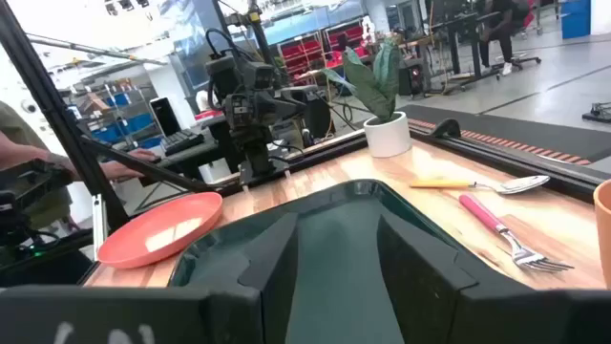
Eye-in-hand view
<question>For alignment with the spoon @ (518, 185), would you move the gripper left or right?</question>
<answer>Right, I think.</answer>
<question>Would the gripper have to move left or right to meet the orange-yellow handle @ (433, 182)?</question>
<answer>It's right for the orange-yellow handle @ (433, 182).</answer>
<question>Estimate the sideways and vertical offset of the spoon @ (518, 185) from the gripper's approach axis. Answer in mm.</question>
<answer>To line the gripper up with the spoon @ (518, 185) in its own frame, it should move 279 mm to the right and 107 mm down.</answer>
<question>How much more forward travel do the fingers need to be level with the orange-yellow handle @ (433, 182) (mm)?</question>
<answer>Around 372 mm to go.</answer>
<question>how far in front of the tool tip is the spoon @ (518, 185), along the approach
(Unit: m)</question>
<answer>Still 0.291 m.</answer>
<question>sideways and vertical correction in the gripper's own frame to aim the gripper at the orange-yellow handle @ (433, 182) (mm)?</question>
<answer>You'd move 196 mm to the right and 136 mm down.</answer>
